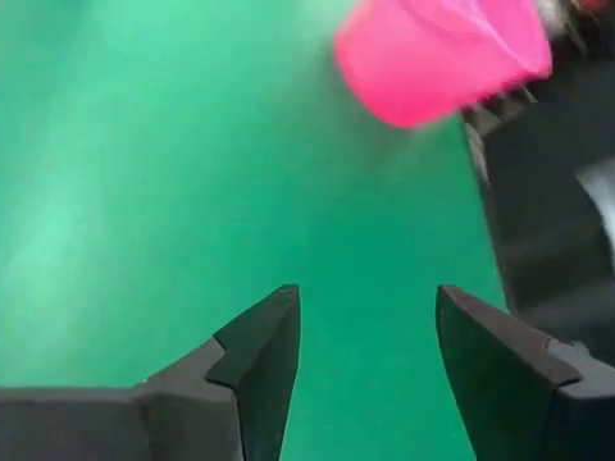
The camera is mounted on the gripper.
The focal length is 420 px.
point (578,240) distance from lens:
1619 millimeters.
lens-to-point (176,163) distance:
228 millimeters.
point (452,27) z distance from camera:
270 millimeters.
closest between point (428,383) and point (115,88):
Point (115,88).
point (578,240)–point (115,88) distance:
1851 millimeters.
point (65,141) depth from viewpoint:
198 millimeters.
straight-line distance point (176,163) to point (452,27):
199 millimeters.
